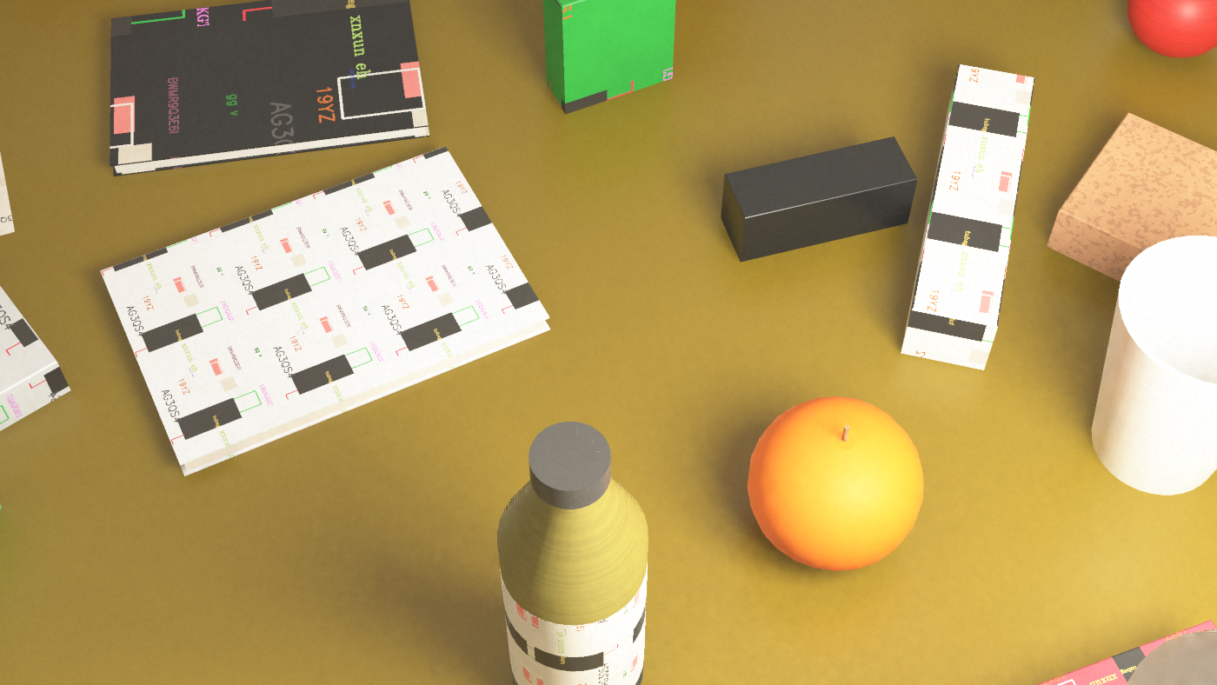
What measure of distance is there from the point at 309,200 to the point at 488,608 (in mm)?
269

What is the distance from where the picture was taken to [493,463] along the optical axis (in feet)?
2.672

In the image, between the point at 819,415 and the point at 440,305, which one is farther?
the point at 440,305

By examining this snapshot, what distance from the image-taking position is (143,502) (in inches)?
31.55

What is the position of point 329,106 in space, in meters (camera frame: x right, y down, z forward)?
(-0.163, -0.138, 0.949)

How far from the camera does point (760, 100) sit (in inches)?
38.00

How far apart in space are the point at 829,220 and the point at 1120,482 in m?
0.206

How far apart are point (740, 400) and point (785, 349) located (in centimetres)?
4.1

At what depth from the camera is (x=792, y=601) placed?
769 mm

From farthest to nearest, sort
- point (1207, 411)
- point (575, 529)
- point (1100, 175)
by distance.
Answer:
point (1100, 175)
point (1207, 411)
point (575, 529)

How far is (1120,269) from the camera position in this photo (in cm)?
87.6

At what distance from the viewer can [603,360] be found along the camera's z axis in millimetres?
852

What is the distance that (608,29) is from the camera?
0.920 meters

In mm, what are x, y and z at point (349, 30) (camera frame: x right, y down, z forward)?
(-157, -189, 987)

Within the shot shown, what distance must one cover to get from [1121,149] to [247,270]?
0.484 meters

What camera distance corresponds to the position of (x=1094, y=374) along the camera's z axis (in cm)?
84.7

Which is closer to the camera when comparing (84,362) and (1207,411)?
(1207,411)

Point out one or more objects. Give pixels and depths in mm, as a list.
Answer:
- cup [1149, 396]: 739 mm
- book [320, 307]: 859 mm
